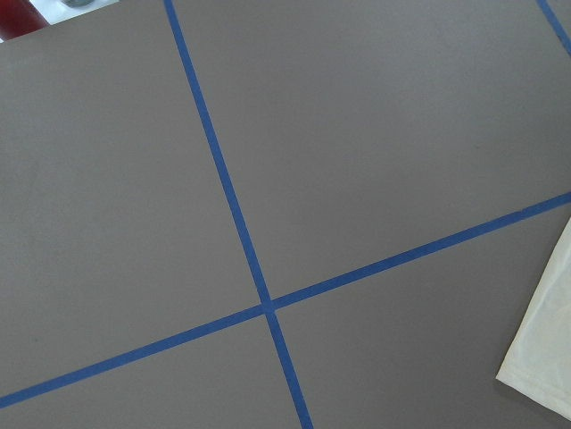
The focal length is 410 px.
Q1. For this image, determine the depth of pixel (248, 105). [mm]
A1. 457

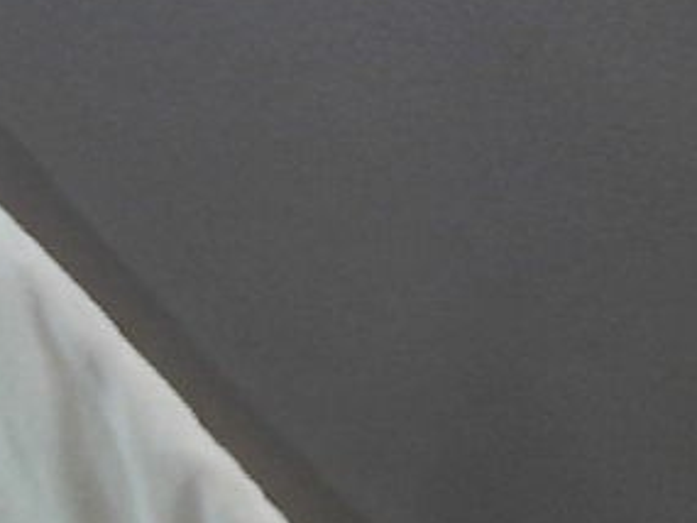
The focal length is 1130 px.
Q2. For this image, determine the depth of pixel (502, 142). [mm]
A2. 177

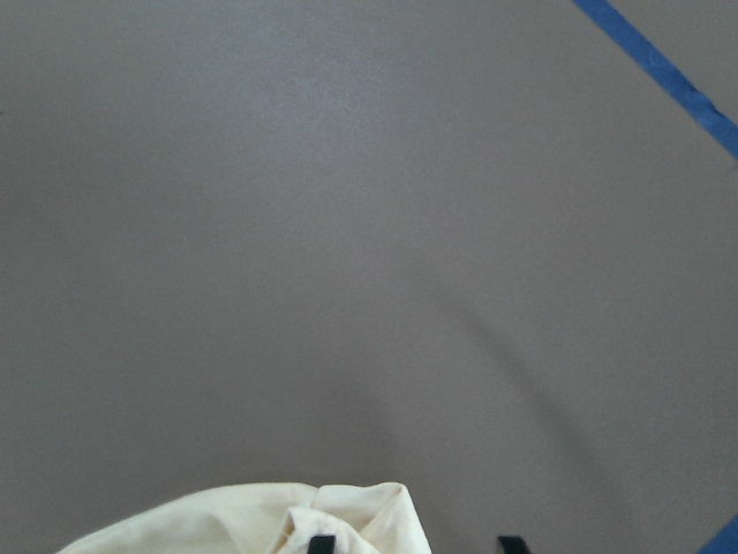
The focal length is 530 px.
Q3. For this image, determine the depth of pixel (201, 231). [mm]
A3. 220

